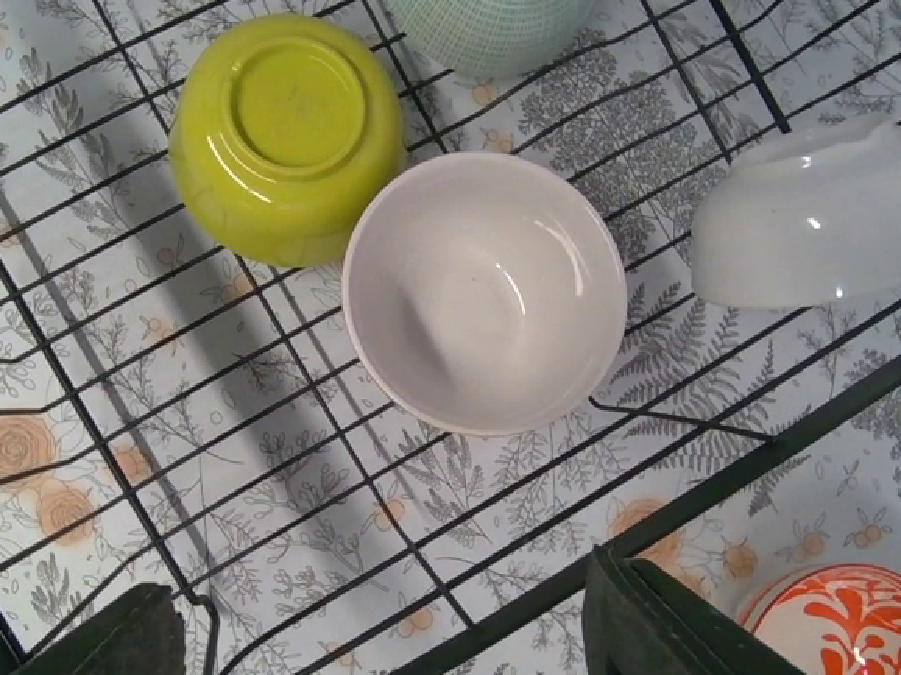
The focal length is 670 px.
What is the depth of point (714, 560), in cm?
36.5
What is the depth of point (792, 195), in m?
0.266
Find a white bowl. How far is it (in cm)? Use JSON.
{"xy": [482, 273], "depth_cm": 31.8}
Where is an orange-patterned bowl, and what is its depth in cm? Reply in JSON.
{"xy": [848, 619], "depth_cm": 34.8}
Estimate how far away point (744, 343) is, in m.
0.334
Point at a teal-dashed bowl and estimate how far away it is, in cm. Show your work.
Pixel: (490, 38)
Edge pixels: (407, 38), (572, 38)
Span in pixels = 572 - 407 = 165 px
Actual span ≈ 8.0 cm
Depth = focal length × actual span / span in pixels = 670 × 8.0 / 165 = 32.5 cm
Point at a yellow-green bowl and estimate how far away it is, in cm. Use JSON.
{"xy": [289, 147], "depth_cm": 27.6}
